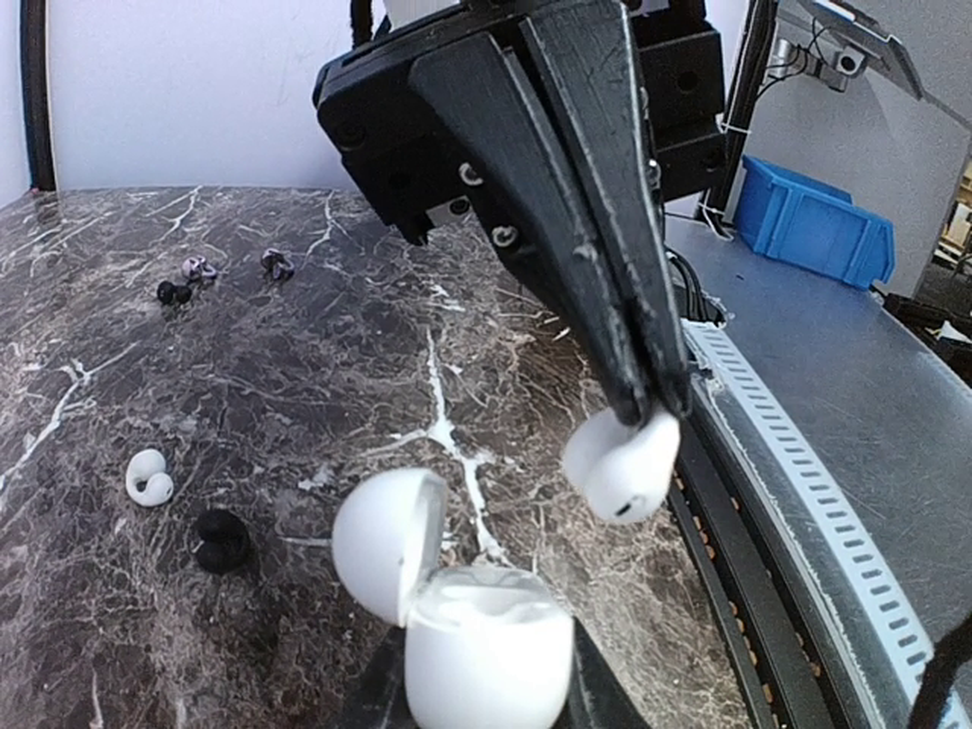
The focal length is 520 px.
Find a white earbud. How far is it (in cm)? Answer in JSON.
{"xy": [618, 467], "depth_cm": 7.4}
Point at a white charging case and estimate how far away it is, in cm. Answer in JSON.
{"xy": [488, 631], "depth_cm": 5.9}
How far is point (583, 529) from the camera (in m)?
0.225
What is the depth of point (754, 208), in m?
0.634
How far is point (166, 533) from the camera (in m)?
0.186
